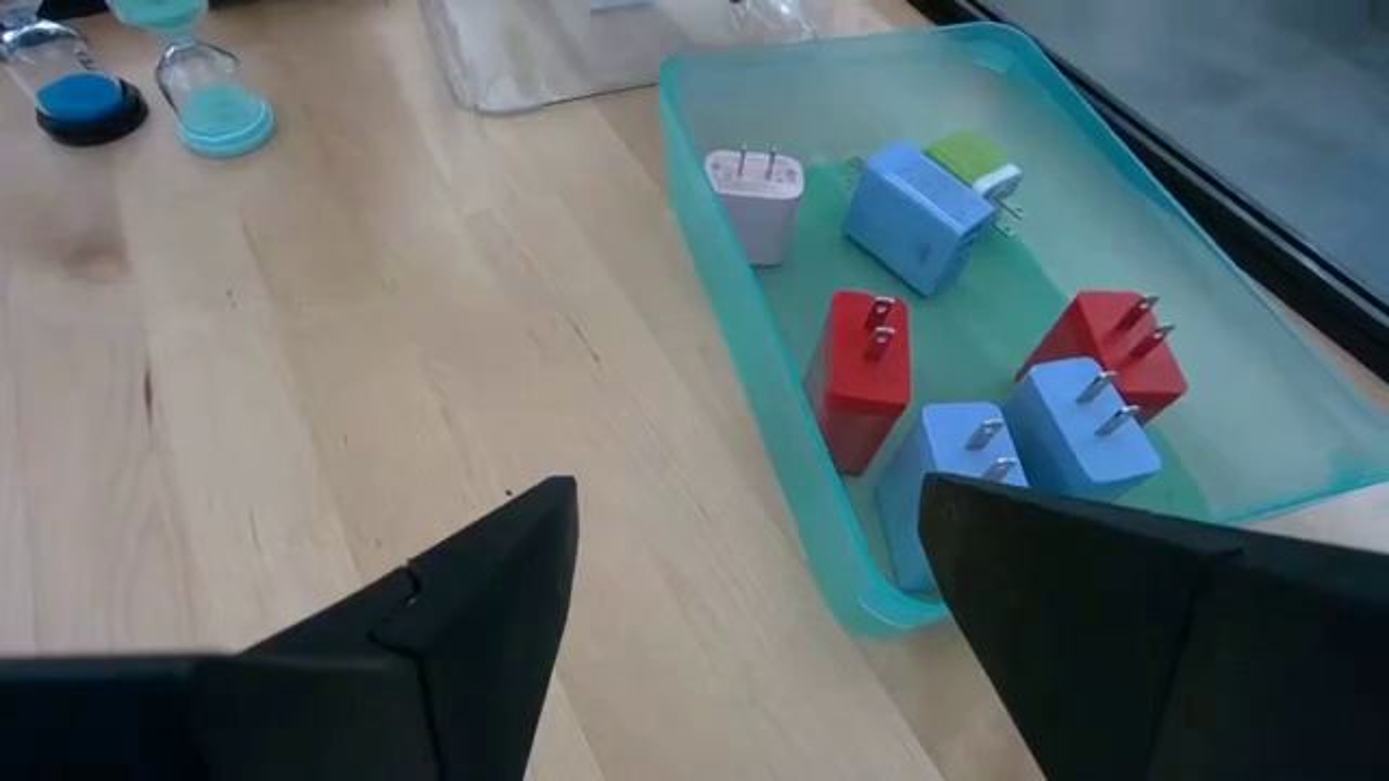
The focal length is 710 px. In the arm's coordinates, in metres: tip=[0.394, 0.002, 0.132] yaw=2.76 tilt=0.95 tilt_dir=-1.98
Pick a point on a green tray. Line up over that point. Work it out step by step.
Green tray: pixel (765, 411)
Spot straight below the gripper: (707, 696)
Gap right in the image ~ 0.022 m
Gap up in the image ~ 0.103 m
Image right, in the arm's axes = (cos(yaw), sin(yaw)) = (cos(2.76), sin(2.76)) = (-0.928, 0.372)
Image up, in the arm's axes = (-sin(yaw), cos(yaw)) = (-0.372, -0.928)
Move = gap right * image right + gap up * image up = 0.022 * (-0.928, 0.372) + 0.103 * (-0.372, -0.928) = (-0.059, -0.087) m
New position = tip + move = (0.394, 0.002) + (-0.059, -0.087) = (0.335, -0.085) m
Length of the move = sqrt((-0.059)**2 + (-0.087)**2) = 0.105 m
Lined up before the move (within 0.02 m)? 0.105 >= 0.02, so no
